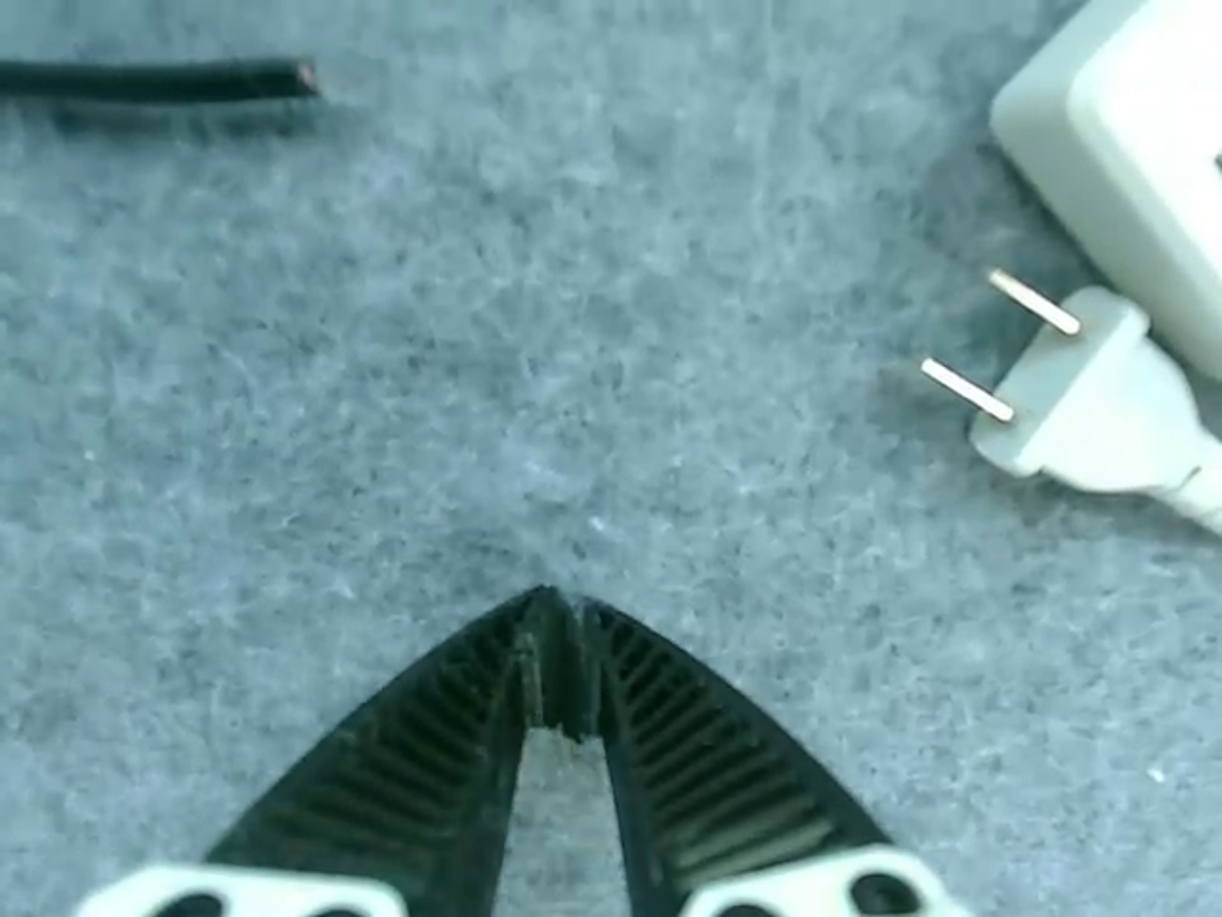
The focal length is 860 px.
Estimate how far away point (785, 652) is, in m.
0.124
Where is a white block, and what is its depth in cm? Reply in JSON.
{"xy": [1127, 132], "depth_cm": 8.6}
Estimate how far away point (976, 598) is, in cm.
12.3
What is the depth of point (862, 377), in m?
0.114
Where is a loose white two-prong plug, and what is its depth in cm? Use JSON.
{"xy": [1081, 392], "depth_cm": 10.2}
